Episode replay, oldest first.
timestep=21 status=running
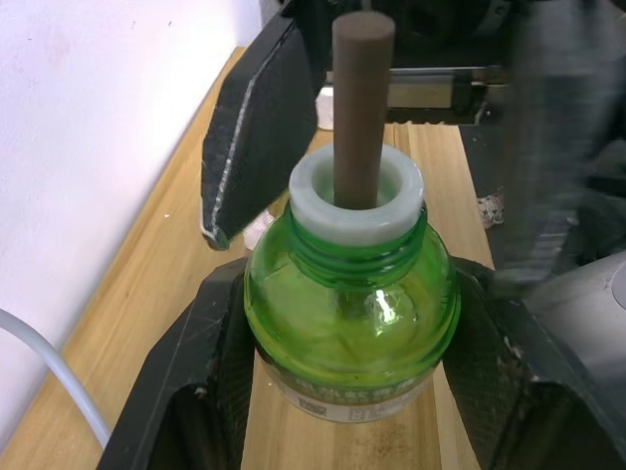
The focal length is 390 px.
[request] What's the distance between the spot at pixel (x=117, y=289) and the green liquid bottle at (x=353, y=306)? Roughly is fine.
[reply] 274 mm
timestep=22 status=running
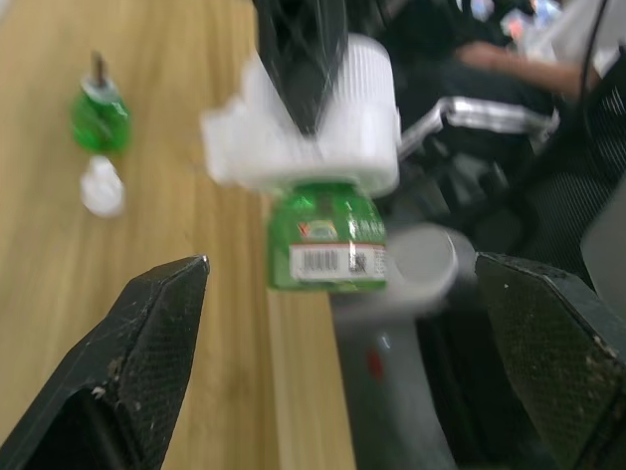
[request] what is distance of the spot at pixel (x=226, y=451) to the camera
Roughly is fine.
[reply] 240 mm
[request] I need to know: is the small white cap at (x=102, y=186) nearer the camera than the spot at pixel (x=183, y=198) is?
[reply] yes
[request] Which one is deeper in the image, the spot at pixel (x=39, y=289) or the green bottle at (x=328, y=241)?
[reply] the spot at pixel (x=39, y=289)
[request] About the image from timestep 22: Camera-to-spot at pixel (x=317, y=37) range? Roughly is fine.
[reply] 115 mm
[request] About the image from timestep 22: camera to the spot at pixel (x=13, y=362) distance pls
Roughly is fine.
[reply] 220 mm
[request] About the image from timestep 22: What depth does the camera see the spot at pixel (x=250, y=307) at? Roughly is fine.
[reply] 299 mm
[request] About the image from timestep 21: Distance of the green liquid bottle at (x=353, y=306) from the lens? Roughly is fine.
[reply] 65 mm
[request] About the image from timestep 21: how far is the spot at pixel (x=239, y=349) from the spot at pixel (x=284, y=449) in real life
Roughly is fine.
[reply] 171 mm
